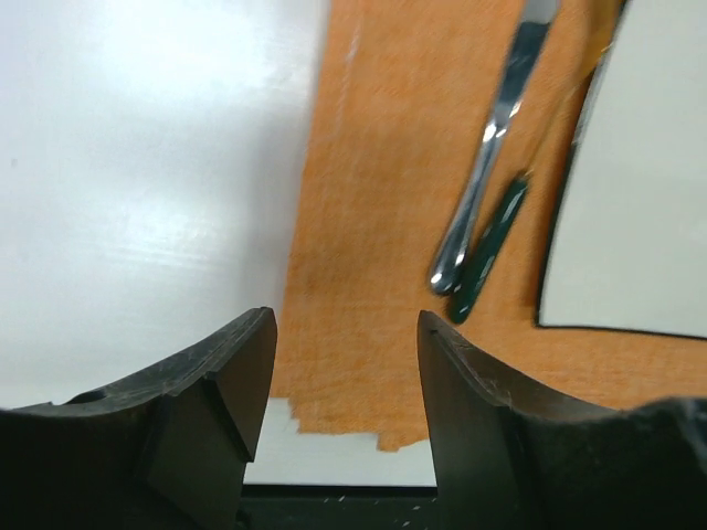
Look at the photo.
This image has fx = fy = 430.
Quick check: how far is the point at (206, 186) from the point at (650, 247)? (Unit: m) -> 0.247
Quick check: how far is the point at (398, 49) from the point at (378, 348)? (Unit: m) -> 0.149
Quick check: how far is the point at (152, 375) from the point at (401, 353)? (Unit: m) -> 0.174
Camera-to-point at (650, 247) range? (Unit: m) -> 0.248
What's the camera's distance to the point at (152, 375)? (Unit: m) -> 0.085
What's the camera's distance to the point at (401, 353)? (Unit: m) -> 0.244
